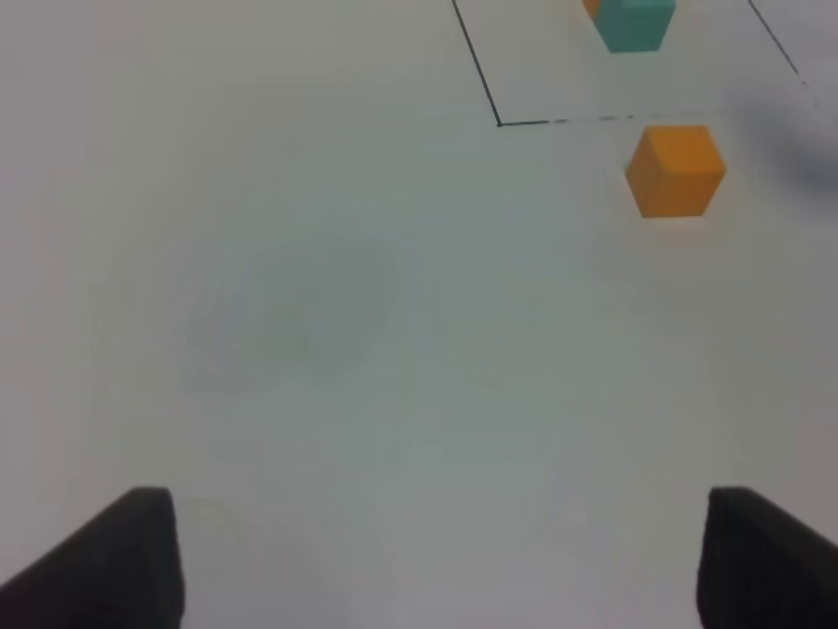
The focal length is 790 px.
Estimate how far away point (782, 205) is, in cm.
51.2
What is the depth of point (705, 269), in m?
0.473
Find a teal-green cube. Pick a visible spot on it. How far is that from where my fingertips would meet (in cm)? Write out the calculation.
Where the fingertips would meet: at (447, 513), depth ≈ 12.4 cm
Teal-green cube: at (630, 25), depth ≈ 57.5 cm
Ahead = object depth - fingertip depth = 57.5 - 12.4 = 45.1 cm
Right of the fingertips ≈ 14.3 cm
Down from the fingertips ≈ -24.1 cm
Distance = sqrt(ahead^2 + right^2 + down^2) = sqrt(45.1^2 + 14.3^2 + (-24.1)^2) = 53.1 cm
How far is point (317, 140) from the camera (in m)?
0.506
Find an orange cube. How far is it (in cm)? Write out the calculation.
Position in the image: (676, 171)
Edges: (627, 171), (726, 171)
Size in pixels = 726 - 627 = 99 px
Actual size ≈ 6.0 cm
Distance from the camera = focal length * actual size / size in pixels = 790 * 6.0 / 99 = 47.9 cm
